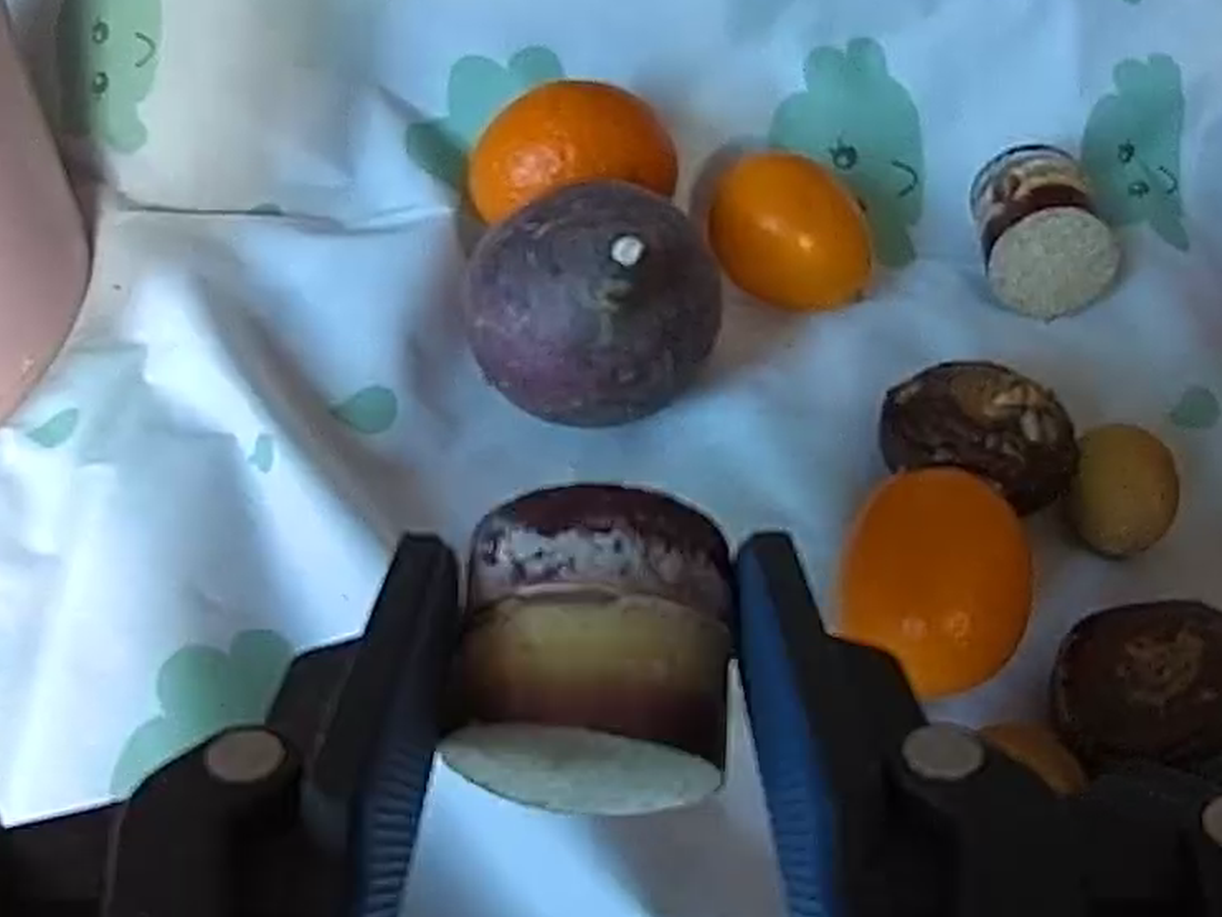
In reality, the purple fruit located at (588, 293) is 4.9cm wide.
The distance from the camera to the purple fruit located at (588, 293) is 17.9cm.
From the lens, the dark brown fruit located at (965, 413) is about 18.3cm away.
